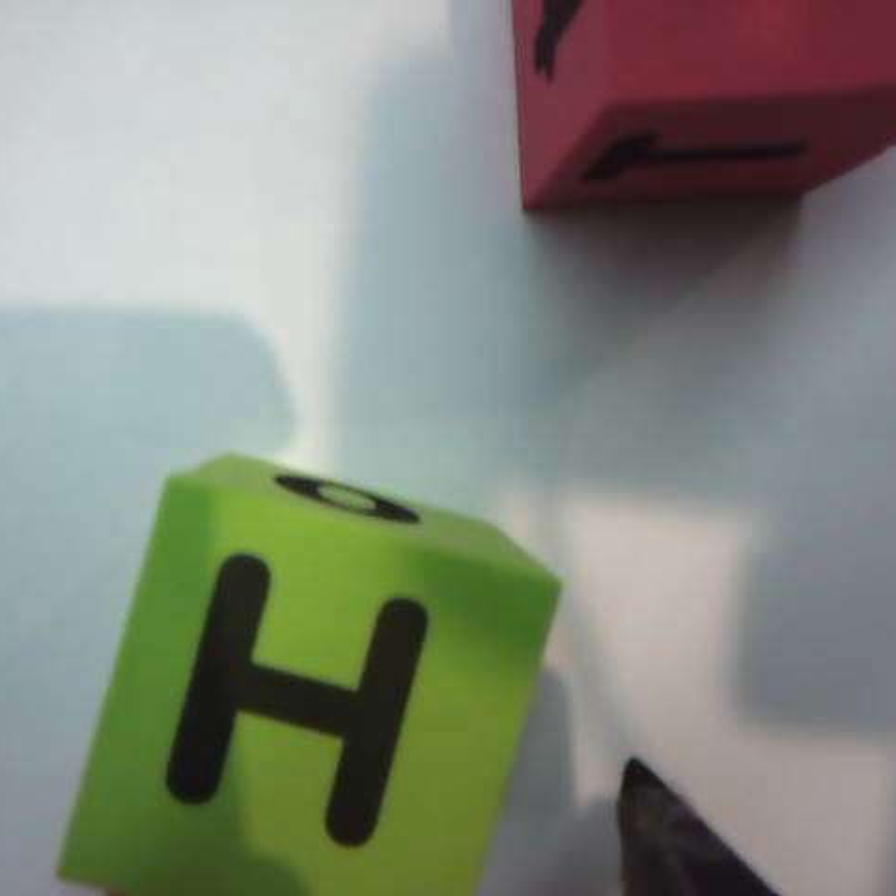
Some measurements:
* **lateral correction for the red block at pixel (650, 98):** Right by 0.042 meters
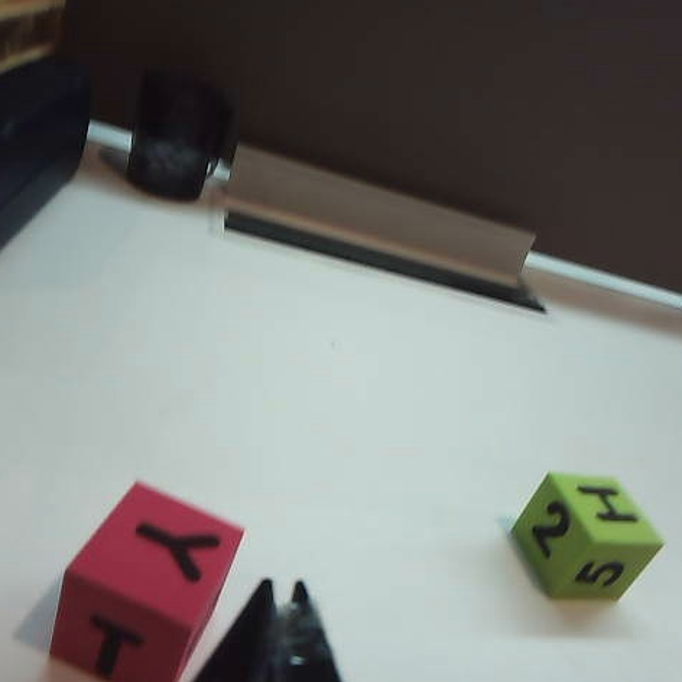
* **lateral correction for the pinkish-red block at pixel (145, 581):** Left by 0.063 meters
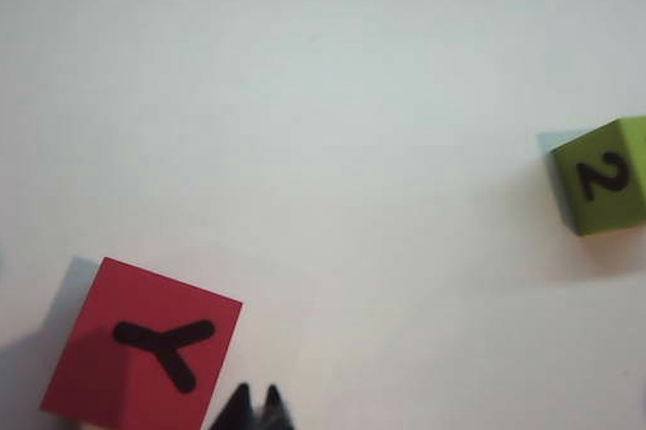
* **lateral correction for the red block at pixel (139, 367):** Left by 0.048 meters
